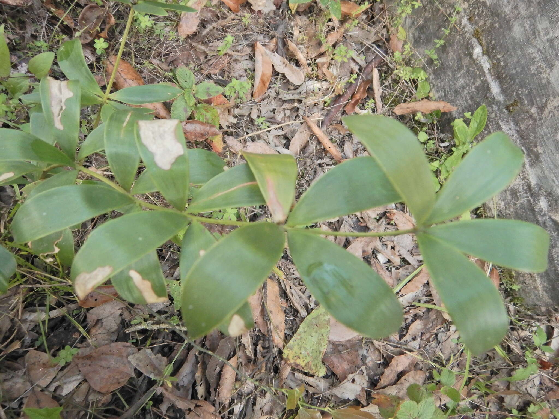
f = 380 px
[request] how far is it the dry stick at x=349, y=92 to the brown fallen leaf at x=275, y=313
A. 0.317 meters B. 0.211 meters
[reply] A
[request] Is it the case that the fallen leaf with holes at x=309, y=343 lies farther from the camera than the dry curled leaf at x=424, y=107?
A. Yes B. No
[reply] B
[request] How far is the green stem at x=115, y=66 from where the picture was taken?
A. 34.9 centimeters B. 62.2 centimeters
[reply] A
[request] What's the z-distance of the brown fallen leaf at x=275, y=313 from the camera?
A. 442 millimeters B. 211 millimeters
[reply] A
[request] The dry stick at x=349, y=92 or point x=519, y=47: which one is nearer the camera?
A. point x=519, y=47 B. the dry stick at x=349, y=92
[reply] A
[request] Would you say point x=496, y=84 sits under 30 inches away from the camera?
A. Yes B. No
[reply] A
